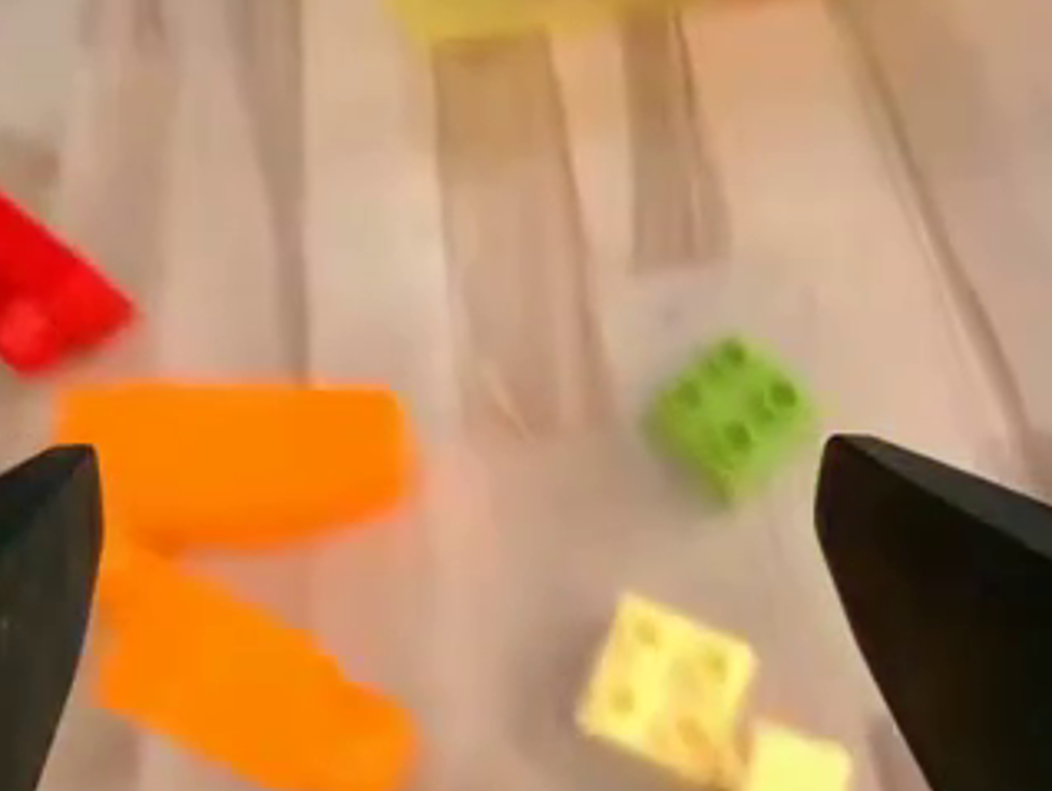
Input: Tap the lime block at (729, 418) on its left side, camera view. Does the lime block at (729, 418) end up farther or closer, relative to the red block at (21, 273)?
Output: farther
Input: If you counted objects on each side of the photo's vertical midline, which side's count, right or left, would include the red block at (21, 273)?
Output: left
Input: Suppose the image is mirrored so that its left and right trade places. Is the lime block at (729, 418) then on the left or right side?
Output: left
